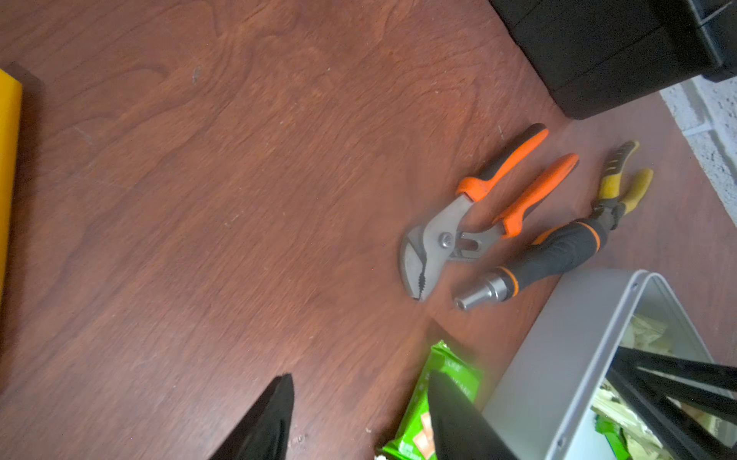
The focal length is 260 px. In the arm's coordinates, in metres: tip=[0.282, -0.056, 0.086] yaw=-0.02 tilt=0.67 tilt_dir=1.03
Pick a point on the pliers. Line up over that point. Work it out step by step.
Pliers: pixel (459, 235)
Where the gripper would land: (321, 330)
Error right in the picture: about 0.105 m
Error up in the picture: about 0.059 m
Picture right, in the arm's axes = (cos(yaw), sin(yaw)) = (cos(-0.02), sin(-0.02)) = (1.000, -0.020)
Picture up, in the arm's axes = (-sin(yaw), cos(yaw)) = (0.020, 1.000)
Move = error right * picture right + error up * picture up = 0.105 * (1.000, -0.020) + 0.059 * (0.020, 1.000) = (0.106, 0.057) m
New position = tip + move = (0.282, -0.056) + (0.106, 0.057) = (0.388, 0.001) m
Distance to move = sqrt(0.106^2 + 0.057^2) = 0.120 m
Lined up to begin with (within 0.02 m)? 0.120 >= 0.02, so no
